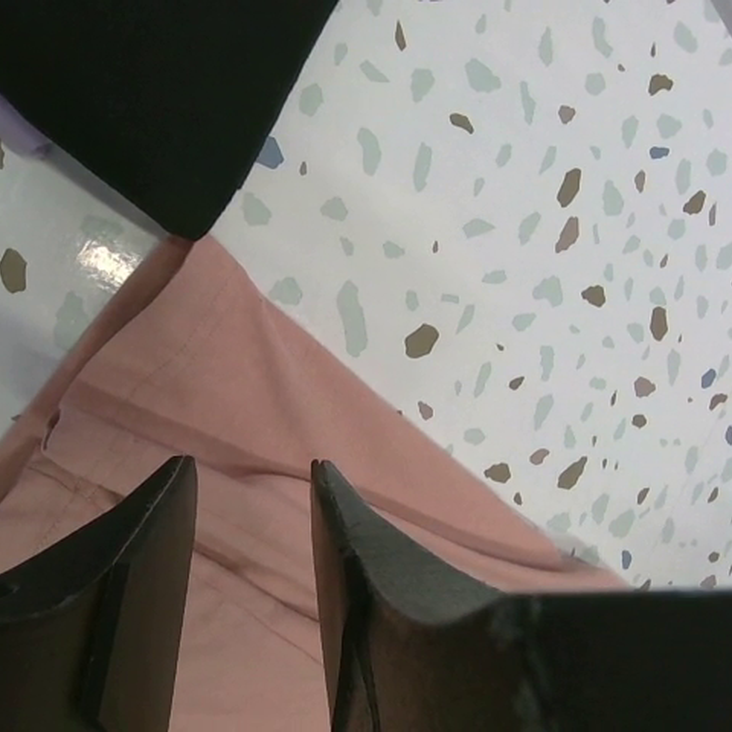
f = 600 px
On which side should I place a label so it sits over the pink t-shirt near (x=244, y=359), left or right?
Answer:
Left
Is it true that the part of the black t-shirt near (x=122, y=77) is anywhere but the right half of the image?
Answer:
Yes
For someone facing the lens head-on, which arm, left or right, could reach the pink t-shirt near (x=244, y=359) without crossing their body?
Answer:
Right
